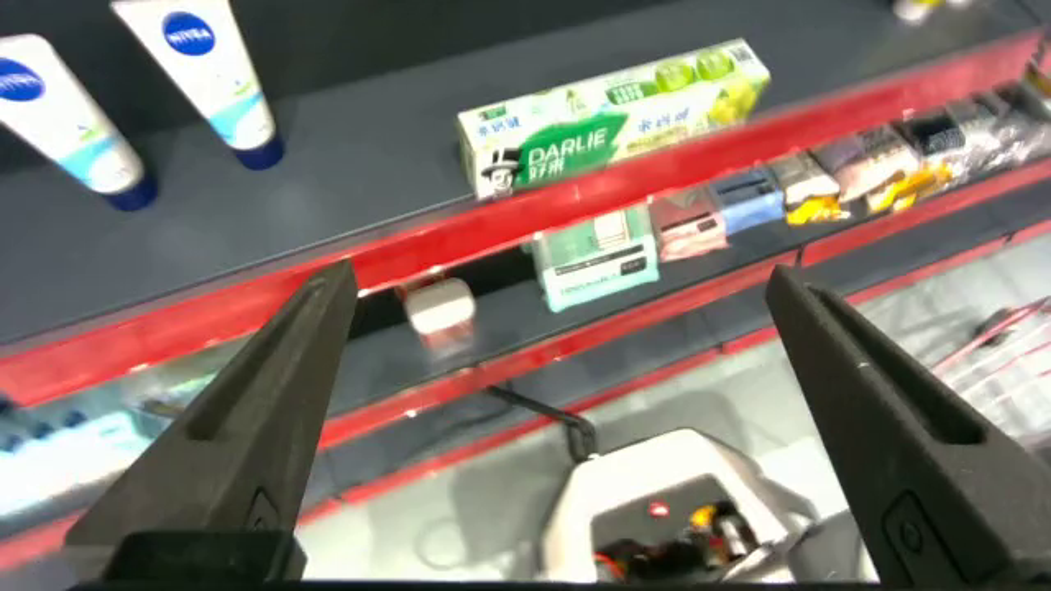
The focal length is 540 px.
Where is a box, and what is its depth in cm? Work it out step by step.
Location: (546, 137)
Opposite edges: (605, 76), (626, 157)
Size in pixels = sqrt((626 - 605)**2 + (157 - 76)**2) = 84 px
Actual size ~ 5.8 cm
Distance = focal length * actual size / size in pixels = 540 * 5.8 / 84 = 37.3 cm
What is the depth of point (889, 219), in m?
0.935
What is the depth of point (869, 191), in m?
0.917
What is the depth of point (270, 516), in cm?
8.8
